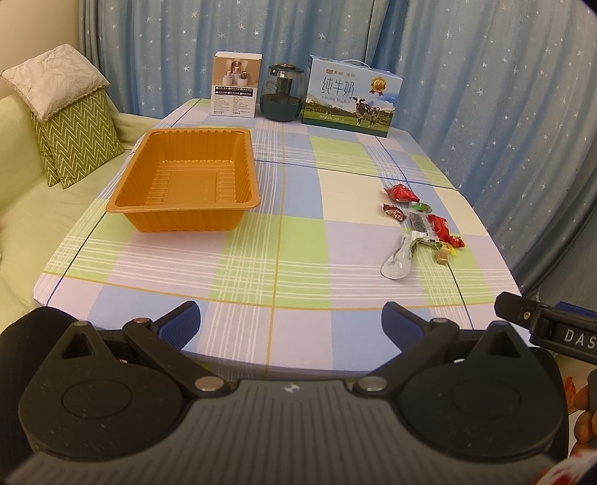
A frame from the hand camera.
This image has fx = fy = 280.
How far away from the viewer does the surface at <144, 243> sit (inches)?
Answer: 14.2 inches
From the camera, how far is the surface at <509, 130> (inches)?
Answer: 32.2 inches
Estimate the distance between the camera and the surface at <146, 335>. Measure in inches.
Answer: 3.2 inches
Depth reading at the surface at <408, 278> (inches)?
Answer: 15.3 inches
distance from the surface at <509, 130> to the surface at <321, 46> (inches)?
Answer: 32.6 inches
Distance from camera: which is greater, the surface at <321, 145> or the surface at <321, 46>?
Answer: The surface at <321, 46>
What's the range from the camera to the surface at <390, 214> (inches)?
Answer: 19.6 inches
